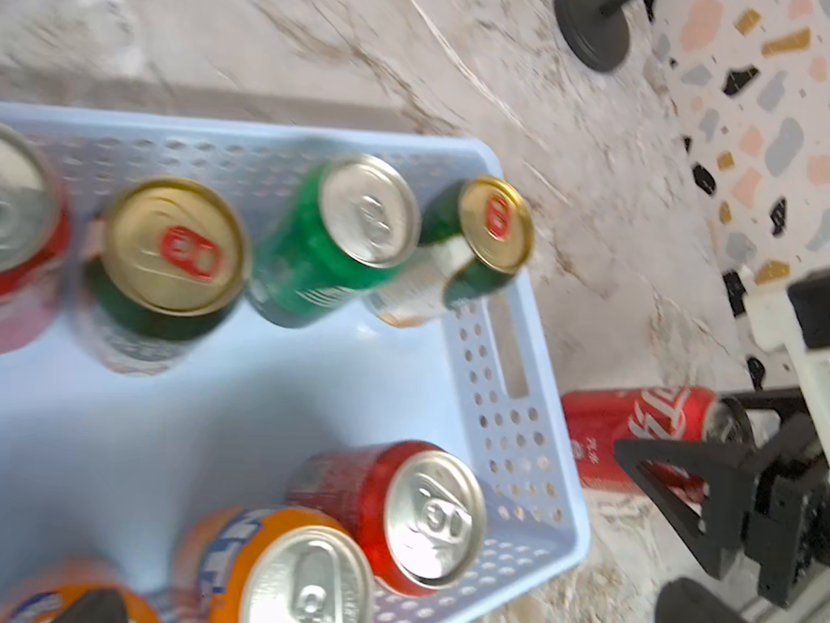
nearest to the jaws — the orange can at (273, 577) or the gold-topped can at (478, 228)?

orange can

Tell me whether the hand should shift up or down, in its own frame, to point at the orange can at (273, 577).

down

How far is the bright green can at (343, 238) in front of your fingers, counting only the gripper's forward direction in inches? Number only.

6.8

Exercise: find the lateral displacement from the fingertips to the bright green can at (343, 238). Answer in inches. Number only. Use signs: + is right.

-0.9

